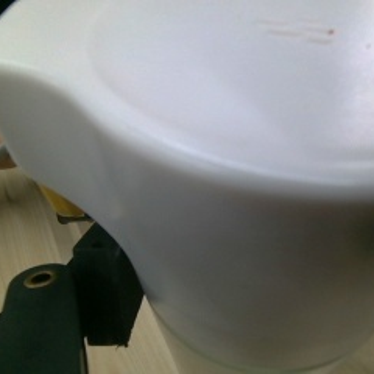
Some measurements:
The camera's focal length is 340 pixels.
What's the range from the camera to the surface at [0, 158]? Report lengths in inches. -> It's roughly 12.7 inches from the lens.
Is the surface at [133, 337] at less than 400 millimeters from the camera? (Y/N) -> Y
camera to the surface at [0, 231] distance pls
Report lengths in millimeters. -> I'd estimate 357 millimeters.
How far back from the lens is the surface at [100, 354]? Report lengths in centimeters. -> Close to 26.9 centimeters.
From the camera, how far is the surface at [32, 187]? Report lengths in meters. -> I'd say 0.394 meters.
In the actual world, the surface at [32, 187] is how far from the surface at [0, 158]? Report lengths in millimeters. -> 78 millimeters or so.
